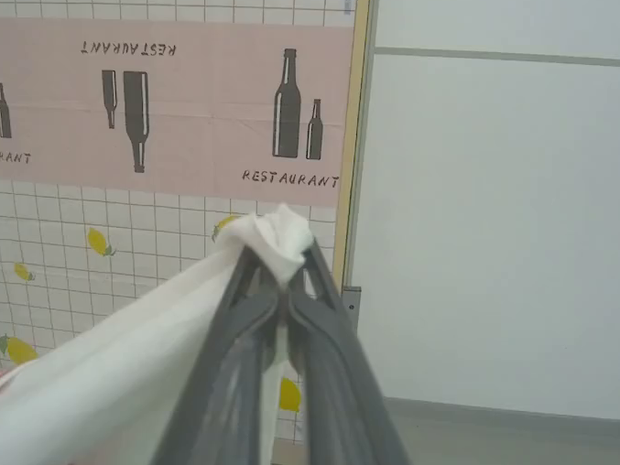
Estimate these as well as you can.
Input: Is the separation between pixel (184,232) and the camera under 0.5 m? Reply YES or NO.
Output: NO.
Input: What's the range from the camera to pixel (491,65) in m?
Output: 0.881 m.
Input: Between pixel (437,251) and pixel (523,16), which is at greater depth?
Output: Pixel (437,251).
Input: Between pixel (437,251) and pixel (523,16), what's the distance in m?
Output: 0.494 m.
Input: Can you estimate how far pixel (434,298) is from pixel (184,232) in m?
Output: 0.584 m.
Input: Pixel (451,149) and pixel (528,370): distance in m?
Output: 0.563 m.
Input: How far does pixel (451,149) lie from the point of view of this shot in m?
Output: 0.946 m.
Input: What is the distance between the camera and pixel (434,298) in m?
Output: 1.068 m.
